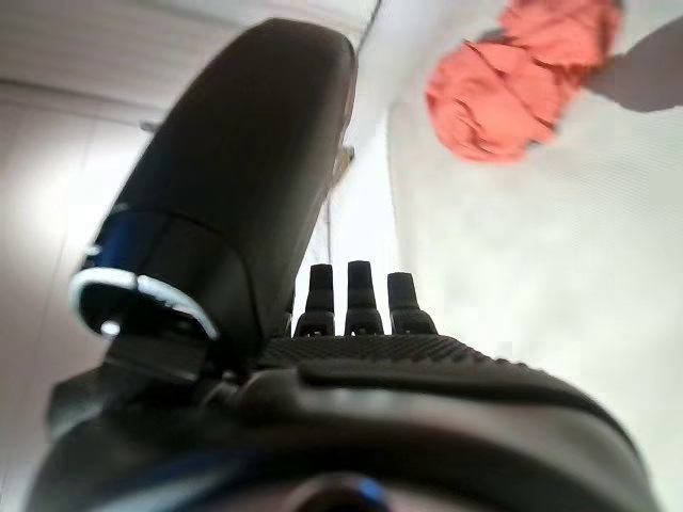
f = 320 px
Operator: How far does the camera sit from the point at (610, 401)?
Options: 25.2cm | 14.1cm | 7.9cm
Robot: 25.2cm
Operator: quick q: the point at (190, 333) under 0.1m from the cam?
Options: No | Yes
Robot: Yes
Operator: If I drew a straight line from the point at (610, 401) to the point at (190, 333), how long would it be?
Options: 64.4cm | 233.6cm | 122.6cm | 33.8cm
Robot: 33.8cm
